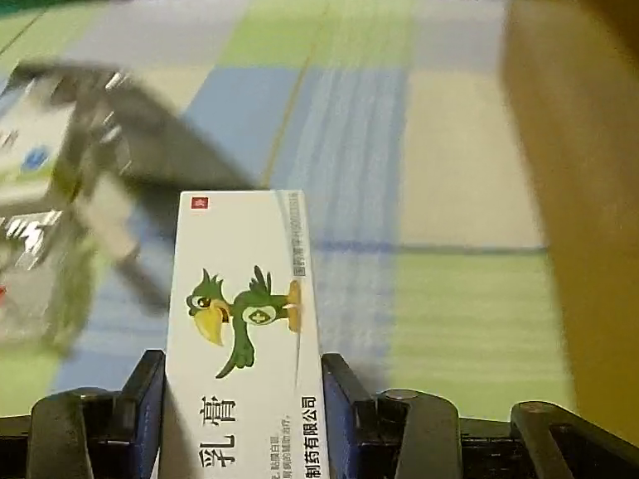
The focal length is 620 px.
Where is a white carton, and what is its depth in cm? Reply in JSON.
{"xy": [245, 470], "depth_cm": 12.0}
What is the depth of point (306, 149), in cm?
36.8
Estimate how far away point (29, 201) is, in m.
0.310
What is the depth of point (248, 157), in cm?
37.0
